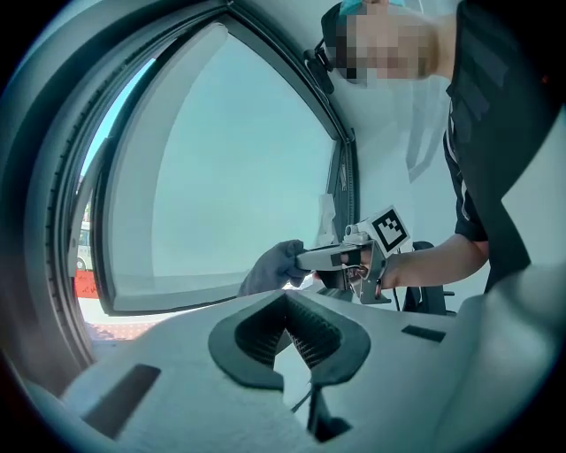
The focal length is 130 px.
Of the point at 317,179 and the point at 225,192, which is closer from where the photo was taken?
the point at 225,192

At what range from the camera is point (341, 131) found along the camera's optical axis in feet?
1.95

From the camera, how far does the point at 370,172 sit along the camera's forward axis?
0.61 meters

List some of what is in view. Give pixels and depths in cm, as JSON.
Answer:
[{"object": "cloth", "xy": [272, 267], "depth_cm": 20.4}]

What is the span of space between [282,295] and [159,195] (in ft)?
0.95

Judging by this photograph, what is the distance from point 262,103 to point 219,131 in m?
0.19

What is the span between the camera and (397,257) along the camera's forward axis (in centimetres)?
18.4

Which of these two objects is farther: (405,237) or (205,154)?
(205,154)

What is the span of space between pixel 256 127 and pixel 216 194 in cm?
23.3

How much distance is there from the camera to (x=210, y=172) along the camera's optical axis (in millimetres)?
277

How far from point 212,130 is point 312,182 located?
46.5 cm

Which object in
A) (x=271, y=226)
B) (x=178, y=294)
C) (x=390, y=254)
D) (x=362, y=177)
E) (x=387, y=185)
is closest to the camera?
(x=390, y=254)

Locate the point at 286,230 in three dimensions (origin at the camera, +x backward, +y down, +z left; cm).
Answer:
(-51.2, 1.9, -1.2)

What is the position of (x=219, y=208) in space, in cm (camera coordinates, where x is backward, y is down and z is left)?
(-31.0, -4.3, 15.6)

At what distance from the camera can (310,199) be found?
611 millimetres

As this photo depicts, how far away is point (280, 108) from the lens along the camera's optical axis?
1.267 feet

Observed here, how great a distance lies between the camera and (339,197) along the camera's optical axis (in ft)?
2.26

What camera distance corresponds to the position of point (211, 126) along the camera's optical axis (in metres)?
0.25
